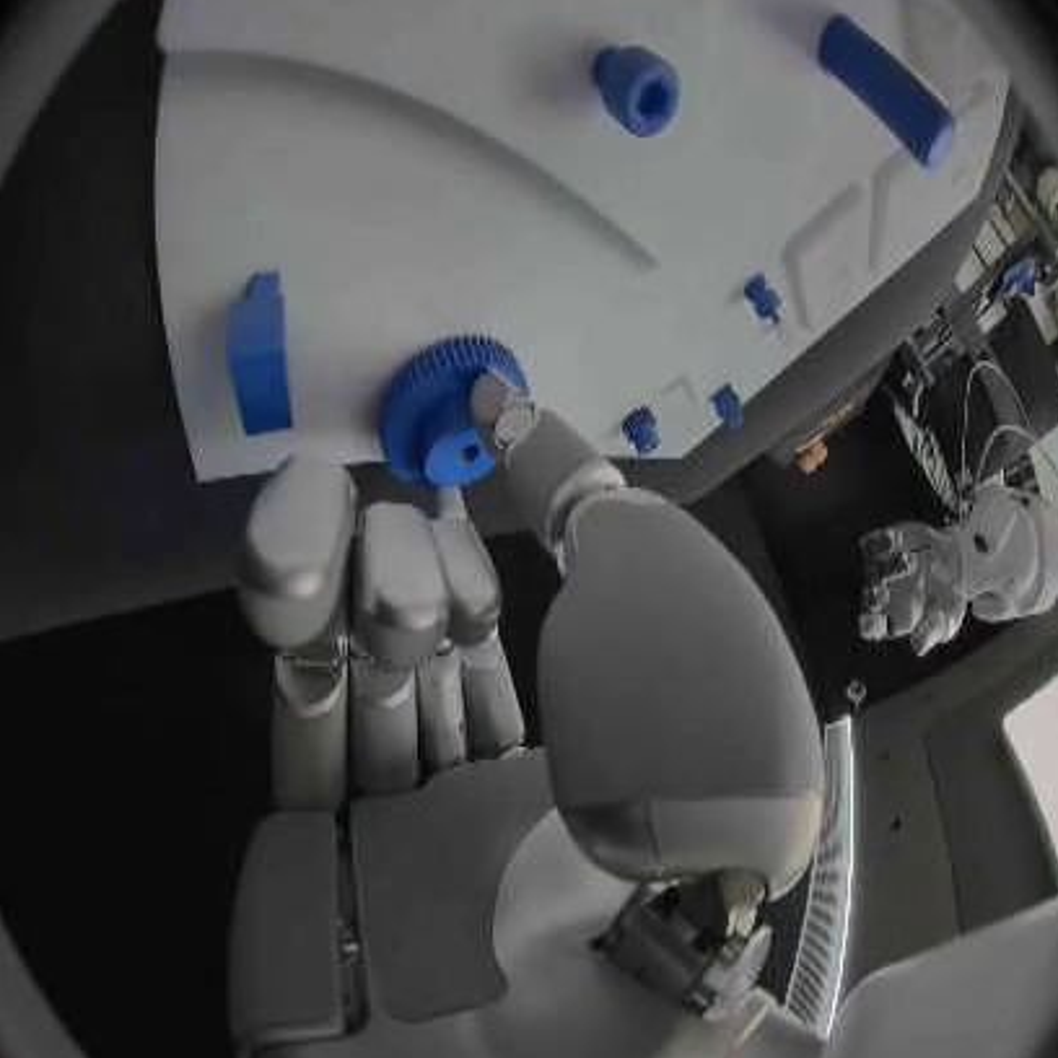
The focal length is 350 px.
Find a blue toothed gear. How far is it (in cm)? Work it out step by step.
Pixel: (449, 413)
Edges: (415, 484), (476, 336)
Span in pixels = √((476 − 415)² + (484 − 336)²) = 160 px
Real span ≈ 6.0 cm
Distance from the camera = focal length × real span ÷ span in pixels = 350 × 6.0 ÷ 160 = 13.1 cm
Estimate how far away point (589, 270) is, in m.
0.105
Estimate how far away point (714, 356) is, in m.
0.188
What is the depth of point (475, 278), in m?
0.092
